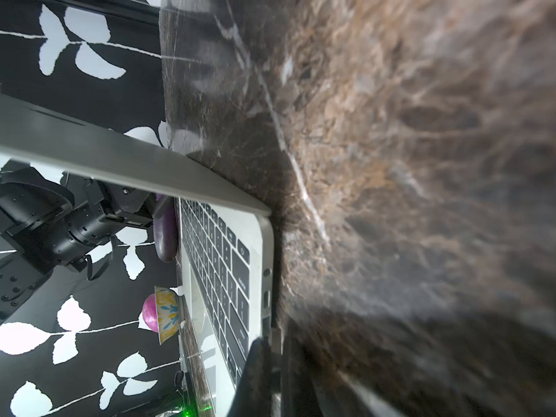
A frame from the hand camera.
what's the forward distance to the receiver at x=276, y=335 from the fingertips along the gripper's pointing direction 13 millimeters
